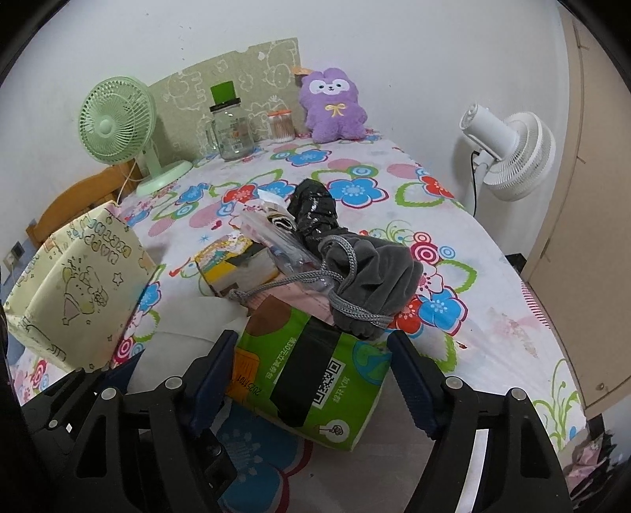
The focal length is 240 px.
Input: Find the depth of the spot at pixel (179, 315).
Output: 5.7 inches
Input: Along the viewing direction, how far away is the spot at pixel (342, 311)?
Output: 5.3 inches
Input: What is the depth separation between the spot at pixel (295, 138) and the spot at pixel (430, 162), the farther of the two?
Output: 4.3 inches
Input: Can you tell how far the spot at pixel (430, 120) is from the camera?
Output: 22.0 inches
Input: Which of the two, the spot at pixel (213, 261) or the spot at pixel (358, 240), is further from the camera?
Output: the spot at pixel (213, 261)
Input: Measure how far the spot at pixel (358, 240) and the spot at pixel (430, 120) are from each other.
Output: 27.0 inches
